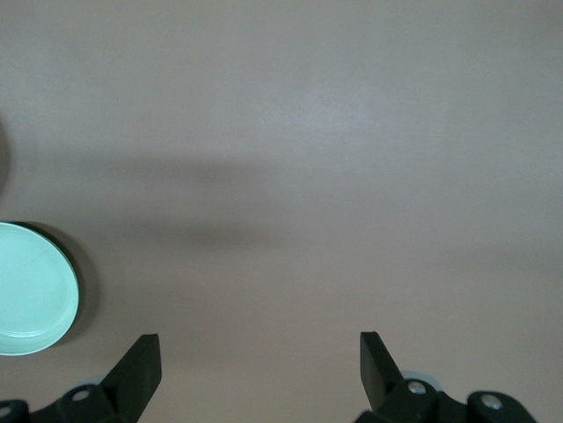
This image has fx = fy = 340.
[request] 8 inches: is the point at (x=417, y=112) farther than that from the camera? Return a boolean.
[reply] true
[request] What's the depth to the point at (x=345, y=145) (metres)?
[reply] 0.464 metres
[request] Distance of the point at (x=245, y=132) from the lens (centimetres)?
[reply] 45.6 centimetres
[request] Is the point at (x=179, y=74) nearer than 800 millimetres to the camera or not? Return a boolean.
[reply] true
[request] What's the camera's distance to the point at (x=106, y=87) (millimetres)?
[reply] 438 millimetres
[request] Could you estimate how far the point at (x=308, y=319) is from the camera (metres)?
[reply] 0.515 metres
